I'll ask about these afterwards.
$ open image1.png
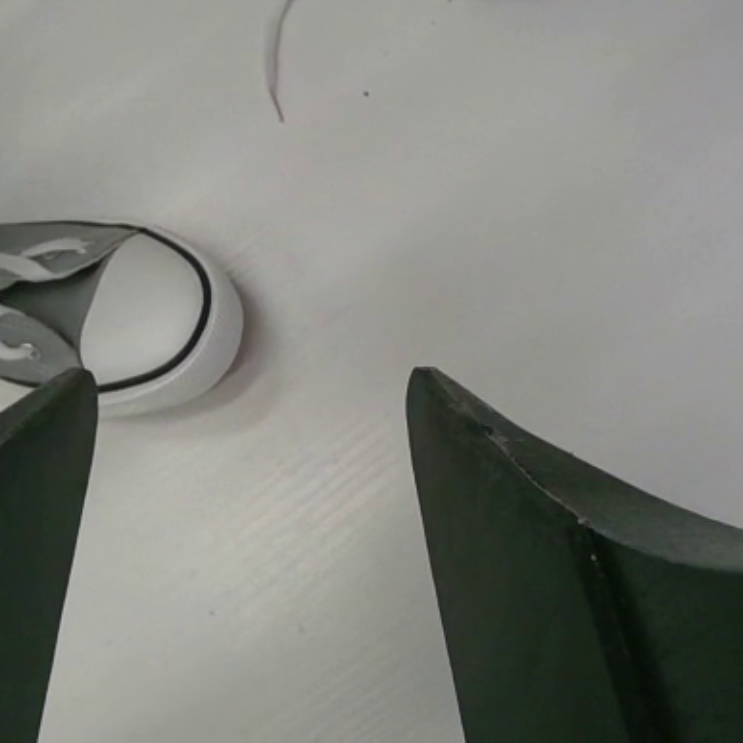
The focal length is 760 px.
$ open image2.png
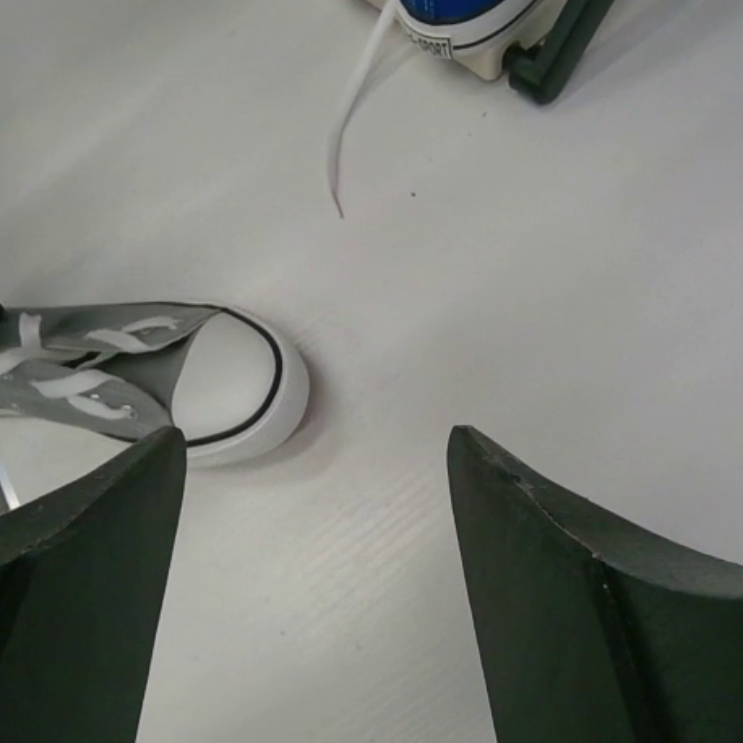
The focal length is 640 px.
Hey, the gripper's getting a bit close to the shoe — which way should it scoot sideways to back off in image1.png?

right

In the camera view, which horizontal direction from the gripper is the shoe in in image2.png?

left

